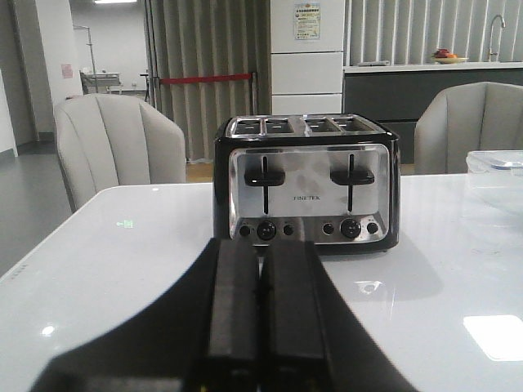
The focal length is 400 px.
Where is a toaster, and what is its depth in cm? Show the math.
Position in the image: (306, 177)
Opposite edges: (214, 183), (398, 183)
Apparent size = 398 - 214 = 184 px
Actual size ~ 24.7 cm
Depth = focal length * actual size / apparent size = 400 * 24.7 / 184 = 53.7 cm
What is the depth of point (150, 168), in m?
1.637
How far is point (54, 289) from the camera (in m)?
0.516
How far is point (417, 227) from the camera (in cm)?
66.5
